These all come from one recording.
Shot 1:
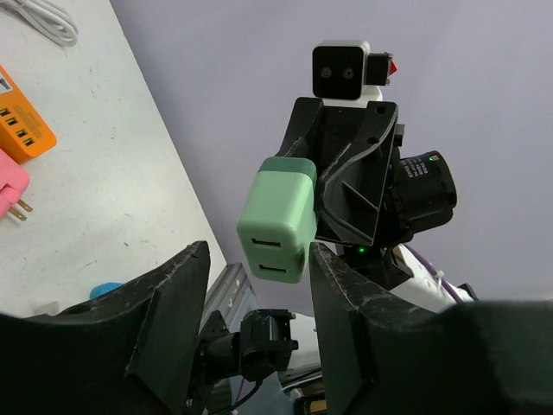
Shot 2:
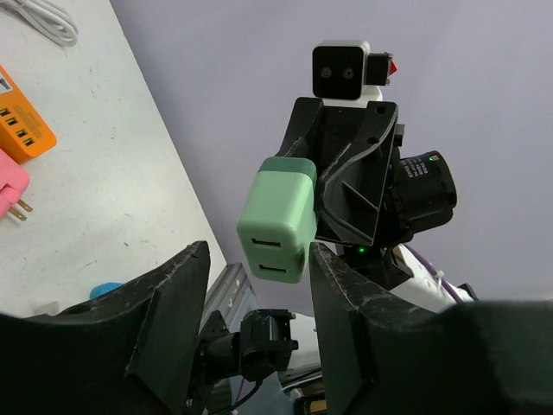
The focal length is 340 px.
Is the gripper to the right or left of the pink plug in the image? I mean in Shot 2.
Right.
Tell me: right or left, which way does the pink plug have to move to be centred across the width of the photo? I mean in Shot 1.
Right.
